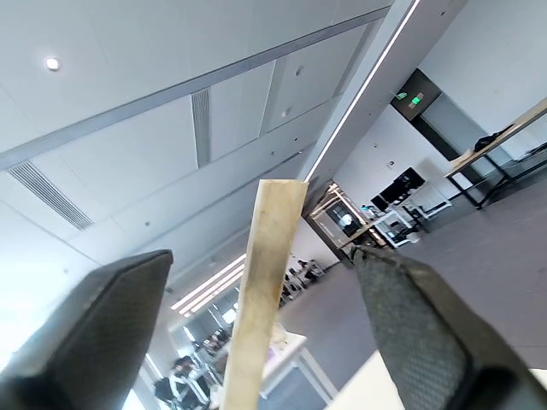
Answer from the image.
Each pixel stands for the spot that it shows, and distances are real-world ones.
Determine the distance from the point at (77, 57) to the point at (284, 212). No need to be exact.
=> 1681mm
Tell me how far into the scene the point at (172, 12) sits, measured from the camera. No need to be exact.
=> 1356mm
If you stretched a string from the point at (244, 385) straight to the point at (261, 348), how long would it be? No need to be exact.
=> 24mm
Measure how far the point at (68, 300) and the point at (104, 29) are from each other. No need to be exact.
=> 1672mm
